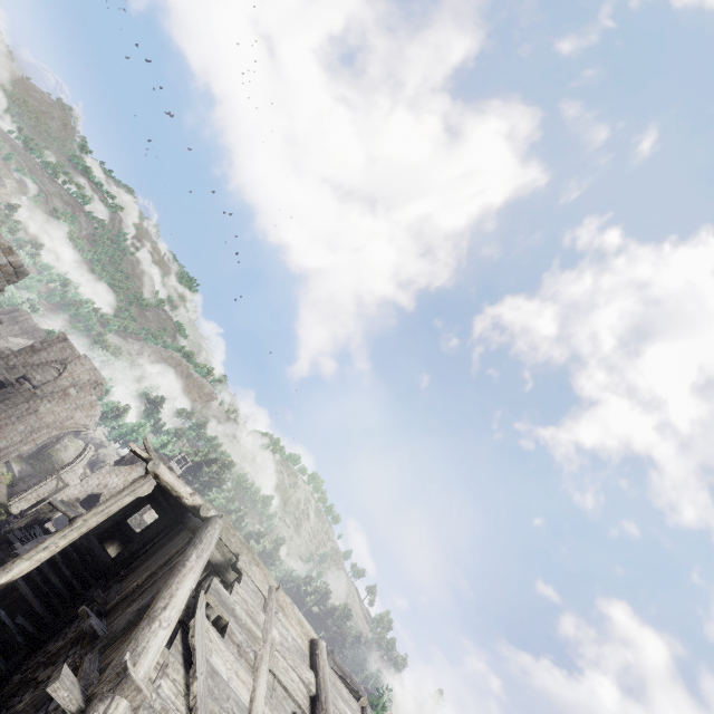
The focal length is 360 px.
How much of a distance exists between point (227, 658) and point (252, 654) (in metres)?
1.02

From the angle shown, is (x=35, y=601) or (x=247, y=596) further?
(x=35, y=601)

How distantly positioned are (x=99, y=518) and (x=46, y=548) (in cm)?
108

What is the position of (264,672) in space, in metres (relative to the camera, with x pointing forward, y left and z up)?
(7.49, 1.93, -6.61)

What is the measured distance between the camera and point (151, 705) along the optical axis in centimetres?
500

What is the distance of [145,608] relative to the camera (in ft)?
22.5

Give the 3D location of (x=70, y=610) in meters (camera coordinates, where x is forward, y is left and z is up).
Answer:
(10.48, 8.40, -7.45)

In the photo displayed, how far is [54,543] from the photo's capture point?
830cm

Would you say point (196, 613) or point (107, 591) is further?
point (107, 591)

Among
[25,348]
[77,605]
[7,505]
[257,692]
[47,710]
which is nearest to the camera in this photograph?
[47,710]

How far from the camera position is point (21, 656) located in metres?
9.00

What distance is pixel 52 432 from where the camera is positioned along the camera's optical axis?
107 ft

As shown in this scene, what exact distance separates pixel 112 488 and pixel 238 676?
34.3 metres

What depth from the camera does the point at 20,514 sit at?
954 inches

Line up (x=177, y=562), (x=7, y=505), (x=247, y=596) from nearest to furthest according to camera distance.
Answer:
1. (x=177, y=562)
2. (x=247, y=596)
3. (x=7, y=505)

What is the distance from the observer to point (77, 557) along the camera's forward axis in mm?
11500

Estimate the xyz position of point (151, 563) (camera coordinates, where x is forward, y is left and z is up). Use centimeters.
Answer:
(1010, 582, -586)

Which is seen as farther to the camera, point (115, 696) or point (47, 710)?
point (47, 710)

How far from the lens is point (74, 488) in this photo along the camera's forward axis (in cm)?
3212

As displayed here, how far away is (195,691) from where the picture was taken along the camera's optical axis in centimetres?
561

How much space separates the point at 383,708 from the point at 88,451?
114 feet

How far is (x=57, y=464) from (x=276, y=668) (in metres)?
55.9

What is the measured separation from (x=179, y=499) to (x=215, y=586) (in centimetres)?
282
